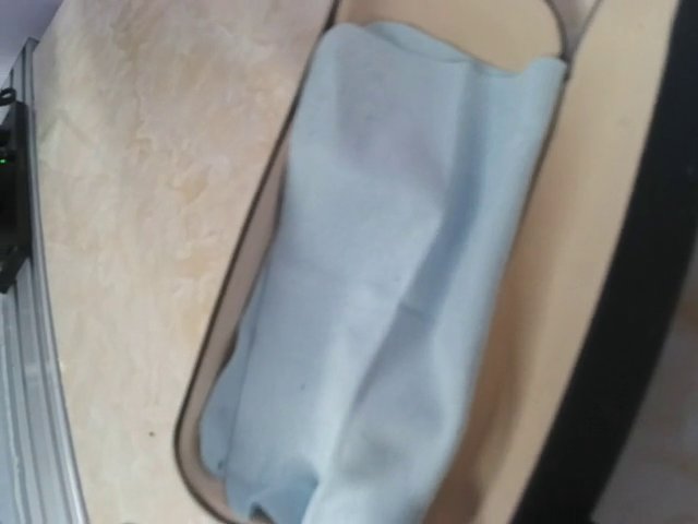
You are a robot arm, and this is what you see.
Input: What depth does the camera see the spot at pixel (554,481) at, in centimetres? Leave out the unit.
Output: 11.7
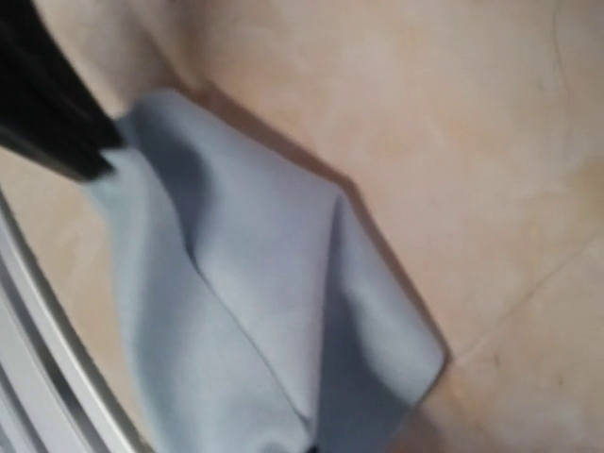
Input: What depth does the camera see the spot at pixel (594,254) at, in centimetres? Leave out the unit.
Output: 9.6
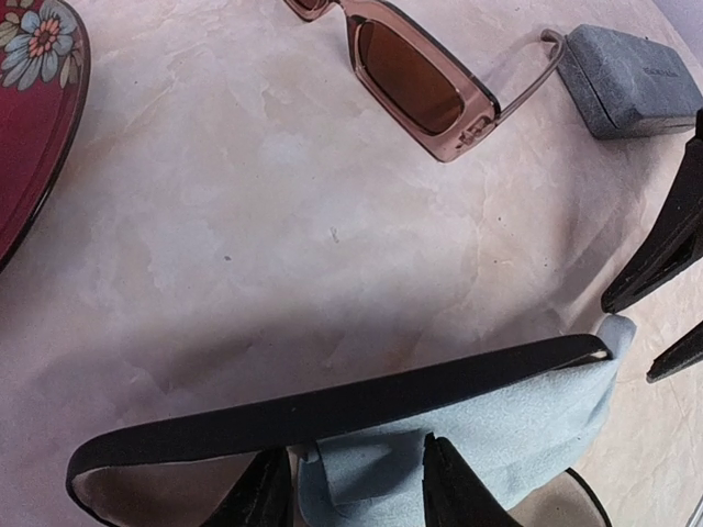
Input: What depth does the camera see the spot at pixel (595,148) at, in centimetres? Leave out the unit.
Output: 18.4
